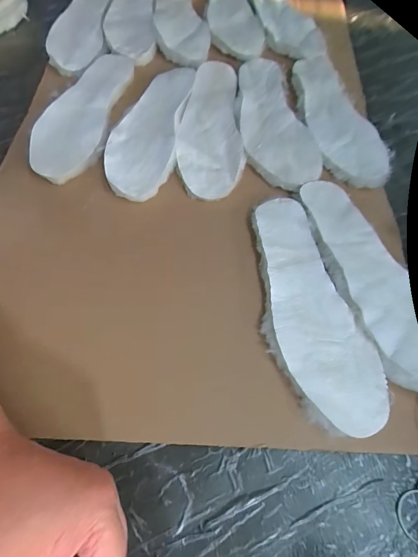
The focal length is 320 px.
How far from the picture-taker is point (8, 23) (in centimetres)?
55.7

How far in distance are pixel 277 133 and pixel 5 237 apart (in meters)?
0.370

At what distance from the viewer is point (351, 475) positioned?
0.282 m

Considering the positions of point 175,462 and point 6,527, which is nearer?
point 6,527

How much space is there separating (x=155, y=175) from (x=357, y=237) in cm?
25.1

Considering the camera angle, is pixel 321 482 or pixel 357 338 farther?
pixel 357 338

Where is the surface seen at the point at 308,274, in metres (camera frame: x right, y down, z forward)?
(0.107, -0.004, 0.345)

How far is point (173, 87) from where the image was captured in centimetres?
47.0

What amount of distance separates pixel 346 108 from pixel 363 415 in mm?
411

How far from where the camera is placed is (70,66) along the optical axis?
1.629 ft

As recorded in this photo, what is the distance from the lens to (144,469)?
11.08 inches

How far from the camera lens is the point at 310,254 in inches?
13.95

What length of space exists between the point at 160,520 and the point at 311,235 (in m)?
0.309

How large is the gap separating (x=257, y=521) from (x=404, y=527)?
0.401 feet

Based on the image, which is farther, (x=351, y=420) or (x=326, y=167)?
(x=326, y=167)

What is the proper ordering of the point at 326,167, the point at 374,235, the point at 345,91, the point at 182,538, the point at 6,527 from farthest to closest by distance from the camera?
1. the point at 345,91
2. the point at 326,167
3. the point at 374,235
4. the point at 182,538
5. the point at 6,527

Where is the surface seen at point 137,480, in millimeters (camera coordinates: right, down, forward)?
(-62, 175, 277)

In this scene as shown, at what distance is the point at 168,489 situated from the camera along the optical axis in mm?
275

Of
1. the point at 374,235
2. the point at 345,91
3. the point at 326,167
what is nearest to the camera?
the point at 374,235

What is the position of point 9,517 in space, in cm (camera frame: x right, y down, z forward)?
(-9.9, 11.9, 15.9)

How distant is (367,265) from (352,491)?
21.6cm

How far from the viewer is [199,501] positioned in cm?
27.2

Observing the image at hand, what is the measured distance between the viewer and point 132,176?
0.396m
